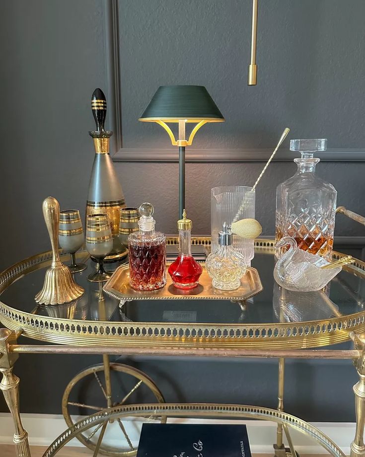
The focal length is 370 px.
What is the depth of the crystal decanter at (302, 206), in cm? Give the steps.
Edges: (313, 138), (306, 252)
True size: about 23.2 cm
Size in pixels = sqrt((313 - 306)^2 + (252 - 138)^2) = 114 px
Distance from the camera = focal length * true size / size in pixels = 370 * 23.2 / 114 = 75.3 cm
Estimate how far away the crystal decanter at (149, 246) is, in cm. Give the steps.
Edges: (147, 202), (146, 291)
True size: about 15.6 cm
Size in pixels = sqrt((147 - 146)^2 + (291 - 202)^2) = 89 px
Distance from the camera = focal length * true size / size in pixels = 370 * 15.6 / 89 = 64.9 cm
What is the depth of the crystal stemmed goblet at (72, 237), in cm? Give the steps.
Edges: (69, 209), (74, 273)
True size: about 12.2 cm
Size in pixels = sqrt((74 - 69)^2 + (273 - 209)^2) = 64 px
Distance from the camera = focal length * true size / size in pixels = 370 * 12.2 / 64 = 70.5 cm
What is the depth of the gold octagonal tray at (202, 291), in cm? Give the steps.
Edges: (106, 282), (261, 281)
True size: about 27.0 cm
Size in pixels = sqrt((261 - 106)^2 + (282 - 281)^2) = 155 px
Distance from the camera = focal length * true size / size in pixels = 370 * 27.0 / 155 = 64.5 cm
